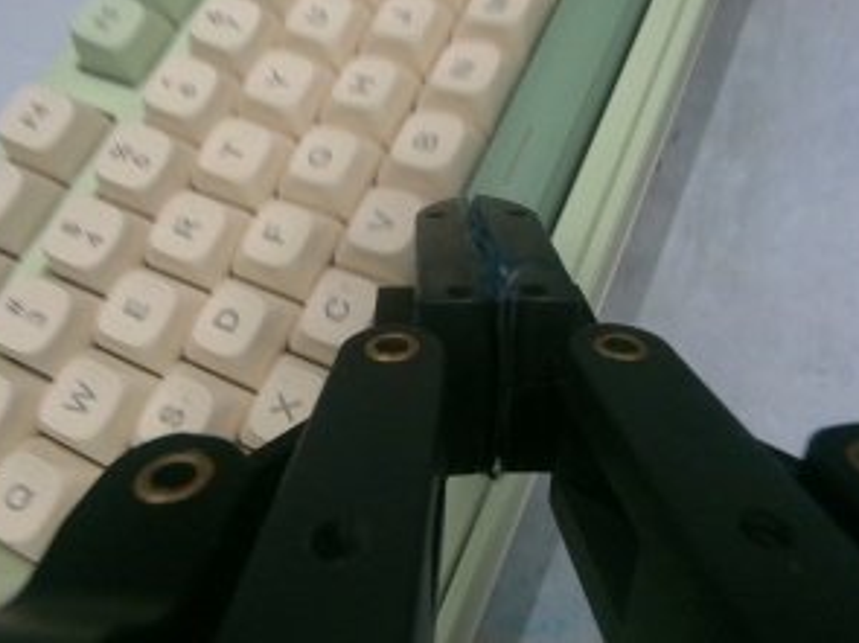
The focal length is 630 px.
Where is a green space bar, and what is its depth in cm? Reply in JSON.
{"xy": [554, 100], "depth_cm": 12.4}
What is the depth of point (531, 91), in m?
0.126
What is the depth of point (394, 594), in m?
0.044
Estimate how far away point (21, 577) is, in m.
0.105
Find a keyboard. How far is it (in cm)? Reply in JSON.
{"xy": [184, 208], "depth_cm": 12.7}
